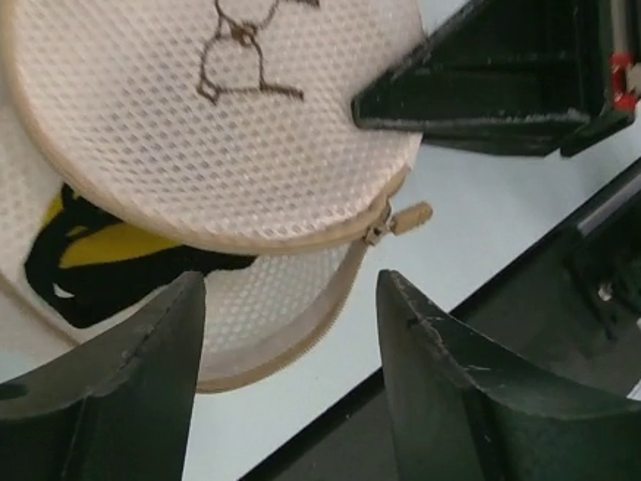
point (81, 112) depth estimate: 7.0 inches
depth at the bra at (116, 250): 8.0 inches
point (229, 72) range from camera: 7.7 inches
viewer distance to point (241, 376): 7.7 inches
